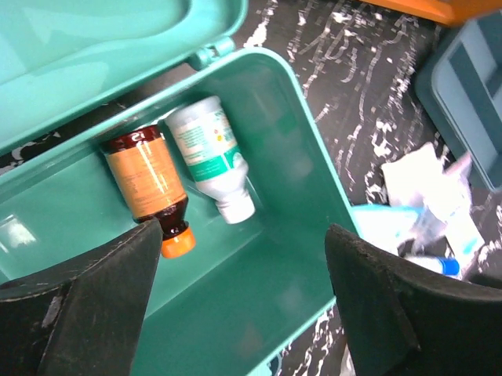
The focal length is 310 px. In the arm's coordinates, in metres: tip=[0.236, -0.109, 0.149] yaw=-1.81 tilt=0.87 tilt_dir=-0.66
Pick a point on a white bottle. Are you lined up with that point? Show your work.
White bottle: at (199, 127)
Spot straight below the gripper: (190, 203)
Gap right in the picture ≈ 0.006 m
Gap up in the picture ≈ 0.057 m
Picture right, in the arm's axes = (cos(yaw), sin(yaw)) = (cos(-1.81), sin(-1.81)) = (-0.237, -0.972)
Picture up, in the arm's axes = (-sin(yaw), cos(yaw)) = (0.972, -0.237)
Move = gap right × picture right + gap up × picture up = 0.006 × (-0.237, -0.972) + 0.057 × (0.972, -0.237) = (0.054, -0.019) m
New position = tip + move = (0.236, -0.109) + (0.054, -0.019) = (0.290, -0.128) m
Length of the move = √(0.054² + (-0.019)²) = 0.057 m
Lined up (within 0.02 m)? 0.057 ≥ 0.02, so no
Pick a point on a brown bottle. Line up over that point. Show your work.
Brown bottle: at (138, 157)
Spot straight below the gripper: (190, 203)
Gap right in the picture ≈ -0.037 m
Gap up in the picture ≈ 0.035 m
Picture right, in the arm's axes = (cos(yaw), sin(yaw)) = (cos(-1.81), sin(-1.81)) = (-0.237, -0.972)
Picture up, in the arm's axes = (-sin(yaw), cos(yaw)) = (0.972, -0.237)
Move = gap right × picture right + gap up × picture up = -0.037 × (-0.237, -0.972) + 0.035 × (0.972, -0.237) = (0.043, 0.028) m
New position = tip + move = (0.236, -0.109) + (0.043, 0.028) = (0.279, -0.081) m
Length of the move = √(0.043² + 0.028²) = 0.051 m
Lined up to begin with (within 0.02 m)? 0.051 ≥ 0.02, so no
